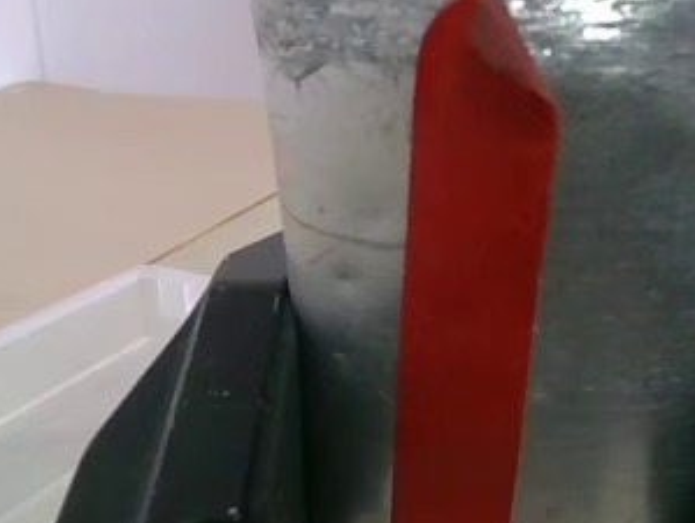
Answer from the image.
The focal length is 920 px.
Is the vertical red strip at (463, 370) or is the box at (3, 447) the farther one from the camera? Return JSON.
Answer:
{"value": "box"}
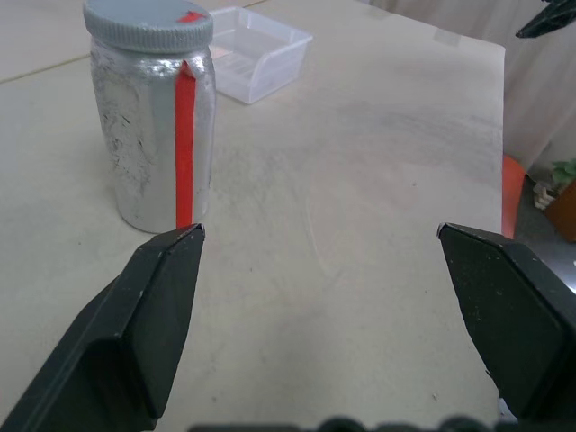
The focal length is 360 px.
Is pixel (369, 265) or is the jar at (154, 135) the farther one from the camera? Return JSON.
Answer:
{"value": "pixel (369, 265)"}
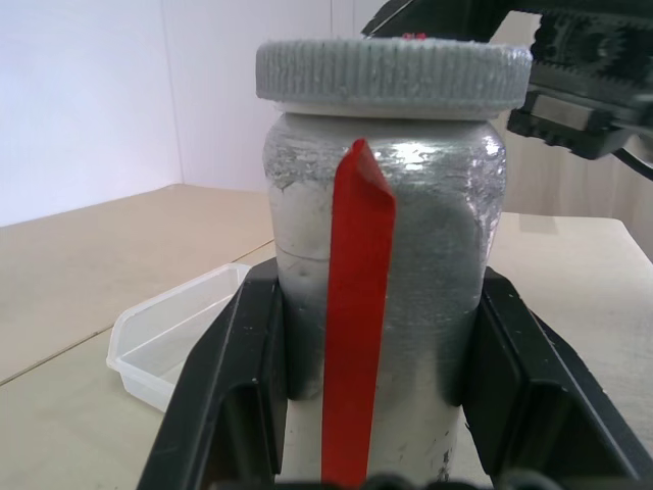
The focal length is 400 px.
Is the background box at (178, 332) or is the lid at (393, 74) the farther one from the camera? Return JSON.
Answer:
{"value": "background box"}
